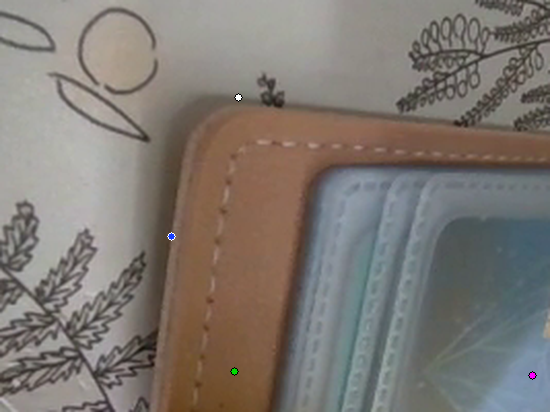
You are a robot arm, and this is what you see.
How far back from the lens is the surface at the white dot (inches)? 3 in.
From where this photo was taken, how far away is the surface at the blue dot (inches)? 3 in.
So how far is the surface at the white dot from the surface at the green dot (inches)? 1 in.
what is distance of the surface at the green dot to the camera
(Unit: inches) 3 in.
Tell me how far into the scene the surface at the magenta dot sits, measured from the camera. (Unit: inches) 5 in.
